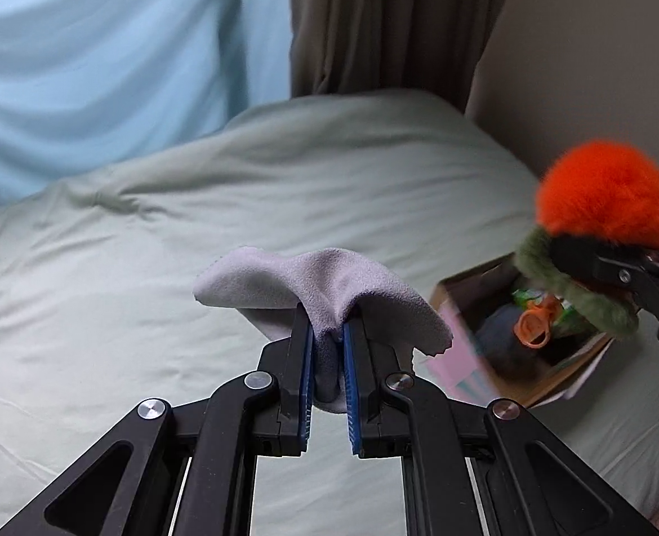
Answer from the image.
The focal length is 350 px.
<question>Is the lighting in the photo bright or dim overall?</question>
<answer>Dim</answer>
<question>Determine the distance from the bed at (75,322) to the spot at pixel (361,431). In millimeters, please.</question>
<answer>around 482 mm</answer>
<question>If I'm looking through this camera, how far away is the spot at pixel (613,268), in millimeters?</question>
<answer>around 98 mm</answer>
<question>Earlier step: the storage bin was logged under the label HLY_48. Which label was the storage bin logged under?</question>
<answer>HLY_48</answer>
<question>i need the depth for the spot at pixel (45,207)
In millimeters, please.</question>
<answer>around 502 mm</answer>
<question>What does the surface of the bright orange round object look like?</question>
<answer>Fluffy and furry</answer>
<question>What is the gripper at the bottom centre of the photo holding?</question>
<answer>It is holding a pale purple-grey cloth between its jaws.</answer>
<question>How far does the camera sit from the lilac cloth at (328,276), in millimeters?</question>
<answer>around 117 mm</answer>
